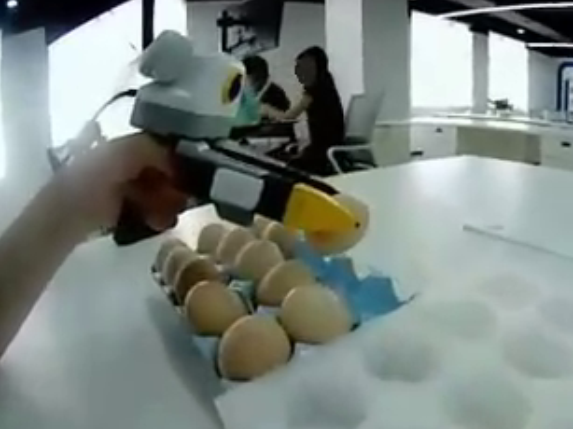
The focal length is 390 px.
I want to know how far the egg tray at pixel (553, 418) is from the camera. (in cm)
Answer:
Maybe 11.9 centimetres.
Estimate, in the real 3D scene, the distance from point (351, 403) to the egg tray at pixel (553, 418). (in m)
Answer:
The distance is about 0.090 metres.
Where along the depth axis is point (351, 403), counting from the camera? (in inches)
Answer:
I'd estimate 6.2 inches.
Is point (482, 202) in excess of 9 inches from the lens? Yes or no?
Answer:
yes
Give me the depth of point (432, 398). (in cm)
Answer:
Approximately 15.1 centimetres.
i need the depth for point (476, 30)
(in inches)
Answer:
The depth is 213.1 inches.
